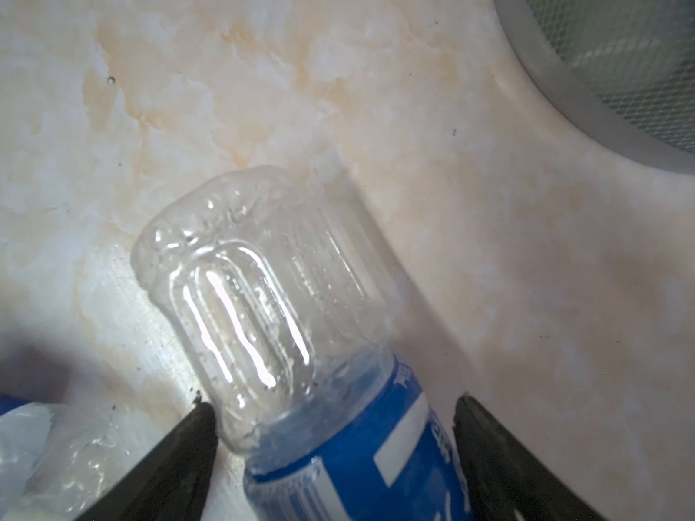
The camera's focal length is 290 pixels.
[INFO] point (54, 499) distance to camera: 12 cm
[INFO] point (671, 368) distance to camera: 15 cm
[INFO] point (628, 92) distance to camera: 12 cm
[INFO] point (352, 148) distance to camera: 14 cm
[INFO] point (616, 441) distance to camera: 14 cm
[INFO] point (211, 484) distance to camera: 13 cm
